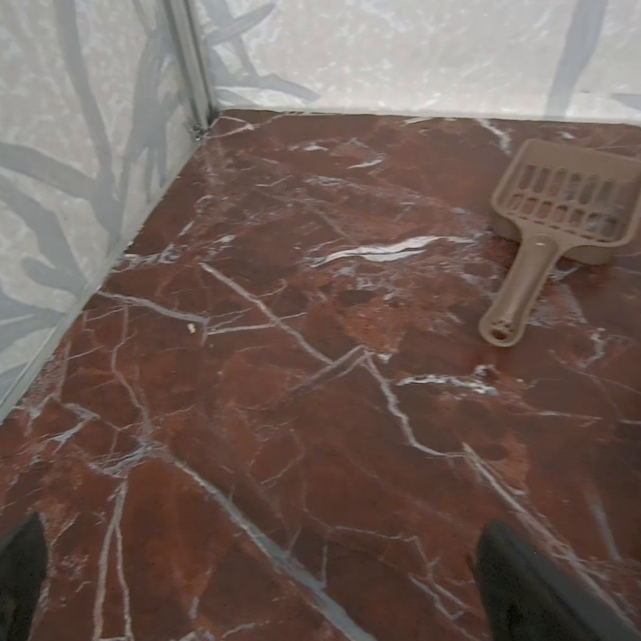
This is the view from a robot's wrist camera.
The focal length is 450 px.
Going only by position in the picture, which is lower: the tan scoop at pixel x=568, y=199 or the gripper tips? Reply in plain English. The gripper tips are lower in the picture.
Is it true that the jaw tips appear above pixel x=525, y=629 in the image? Yep.
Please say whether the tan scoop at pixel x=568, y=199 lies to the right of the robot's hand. Yep
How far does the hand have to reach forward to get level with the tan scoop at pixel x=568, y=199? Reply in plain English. In the gripper's forward direction, the gap from the tips to the tan scoop at pixel x=568, y=199 measures 27.9 centimeters.
